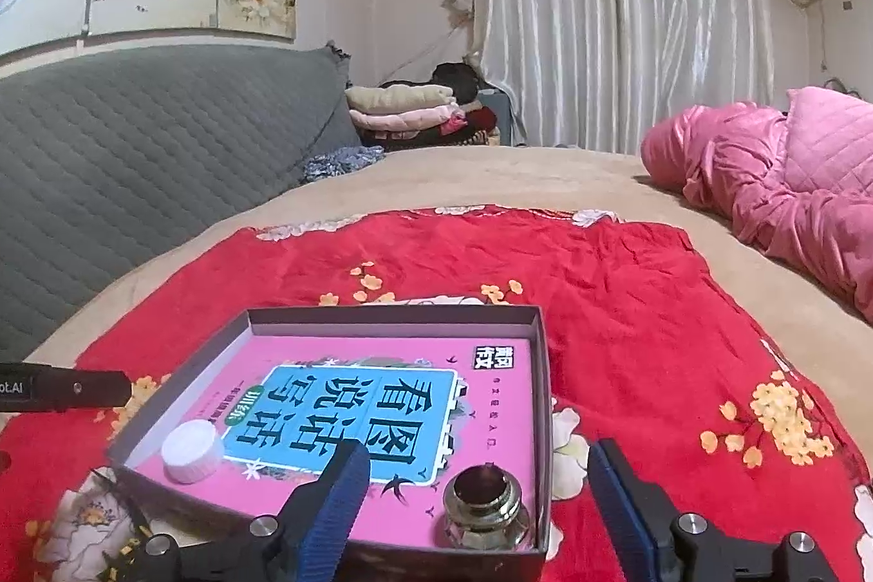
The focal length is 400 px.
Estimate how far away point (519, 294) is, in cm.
42.2
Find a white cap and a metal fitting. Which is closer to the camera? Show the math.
White cap: pixel (191, 451), depth ≈ 21.0 cm
Metal fitting: pixel (484, 504), depth ≈ 16.6 cm
Compare the depths: 16.6 < 21.0
Answer: metal fitting
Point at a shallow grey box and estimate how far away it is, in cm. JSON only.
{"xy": [544, 390], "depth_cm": 25.4}
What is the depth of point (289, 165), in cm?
117.9
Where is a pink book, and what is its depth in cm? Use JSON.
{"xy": [489, 409], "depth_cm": 27.2}
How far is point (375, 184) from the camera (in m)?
0.994
